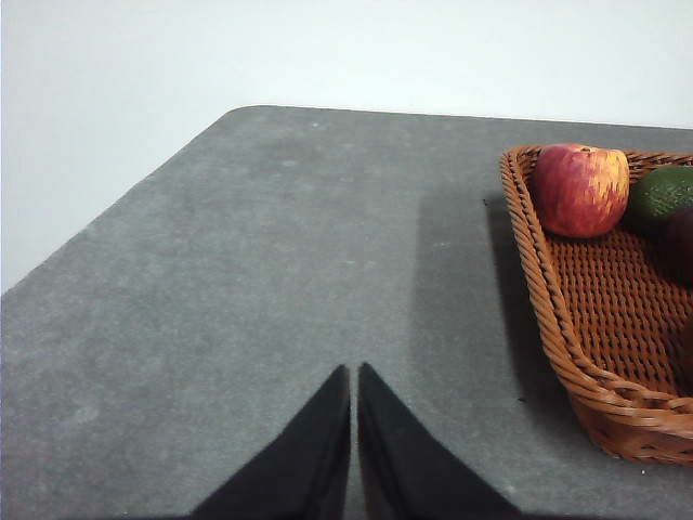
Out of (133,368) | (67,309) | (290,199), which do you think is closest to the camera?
(133,368)

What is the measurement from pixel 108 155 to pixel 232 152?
12.70 inches

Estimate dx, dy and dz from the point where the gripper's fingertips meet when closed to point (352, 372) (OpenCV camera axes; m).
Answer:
(-0.002, 0.034, 0.158)

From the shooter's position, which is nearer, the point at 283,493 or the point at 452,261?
the point at 283,493

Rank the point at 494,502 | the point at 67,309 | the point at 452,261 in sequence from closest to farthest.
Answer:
the point at 494,502 < the point at 67,309 < the point at 452,261

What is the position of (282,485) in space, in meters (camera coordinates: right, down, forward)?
(-0.011, 0.034, 0.073)

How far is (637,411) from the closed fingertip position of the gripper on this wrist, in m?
0.132

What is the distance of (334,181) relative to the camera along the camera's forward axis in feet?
1.651

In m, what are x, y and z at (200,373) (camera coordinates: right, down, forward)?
(-0.087, 0.063, 0.277)

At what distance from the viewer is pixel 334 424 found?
0.300ft

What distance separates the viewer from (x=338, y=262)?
0.376 metres

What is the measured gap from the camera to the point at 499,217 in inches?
17.35

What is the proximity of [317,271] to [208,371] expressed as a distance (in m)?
0.116

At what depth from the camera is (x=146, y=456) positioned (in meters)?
0.233

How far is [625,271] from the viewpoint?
35.4cm

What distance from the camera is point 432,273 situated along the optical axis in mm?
365

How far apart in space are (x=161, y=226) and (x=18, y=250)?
63.0cm

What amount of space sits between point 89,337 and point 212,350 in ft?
0.255

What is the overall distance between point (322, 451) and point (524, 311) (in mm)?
272

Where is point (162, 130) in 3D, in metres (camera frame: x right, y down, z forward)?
(-0.293, -0.199, 0.754)

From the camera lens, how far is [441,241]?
40.5 centimetres

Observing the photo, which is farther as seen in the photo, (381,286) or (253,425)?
(381,286)

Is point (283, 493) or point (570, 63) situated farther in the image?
point (570, 63)

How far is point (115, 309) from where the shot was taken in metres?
0.324

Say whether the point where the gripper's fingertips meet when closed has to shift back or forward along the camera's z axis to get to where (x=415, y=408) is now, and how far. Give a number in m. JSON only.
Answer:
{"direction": "forward", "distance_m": 0.136}

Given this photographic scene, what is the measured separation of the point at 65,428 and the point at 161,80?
23.61 inches

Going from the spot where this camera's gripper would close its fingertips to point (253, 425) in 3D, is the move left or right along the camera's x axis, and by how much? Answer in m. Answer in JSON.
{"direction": "left", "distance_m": 0.052}
